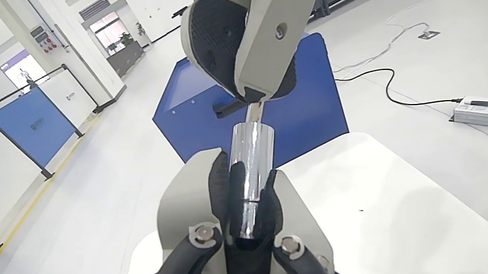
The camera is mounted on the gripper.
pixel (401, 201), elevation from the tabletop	0.0 centimetres
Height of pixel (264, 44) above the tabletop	33.4 centimetres
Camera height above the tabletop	35.9 centimetres
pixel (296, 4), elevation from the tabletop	34.1 centimetres
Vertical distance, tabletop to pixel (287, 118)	7.0 centimetres
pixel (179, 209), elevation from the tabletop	31.2 centimetres
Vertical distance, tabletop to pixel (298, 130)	3.1 centimetres
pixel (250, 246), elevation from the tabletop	27.7 centimetres
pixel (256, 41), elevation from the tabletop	33.7 centimetres
